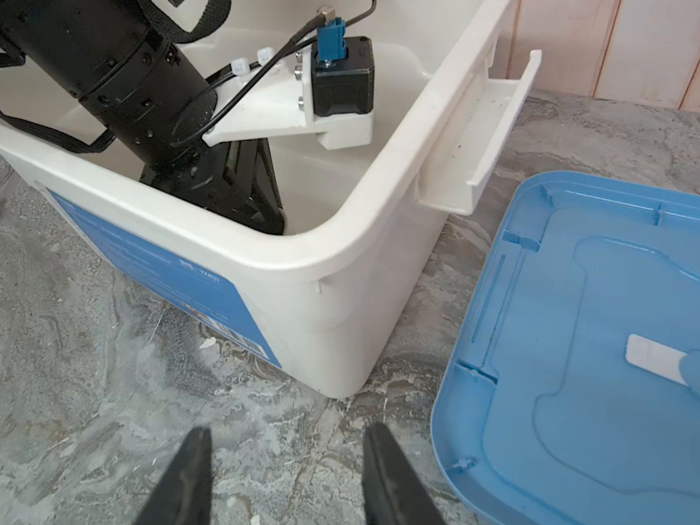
Relative to the blue lid at pixel (687, 408), the white bin at pixel (305, 295) is on the left in the image.
In image terms, the vertical direction the blue lid at pixel (687, 408) must move to reach the white bin at pixel (305, 295) is up.
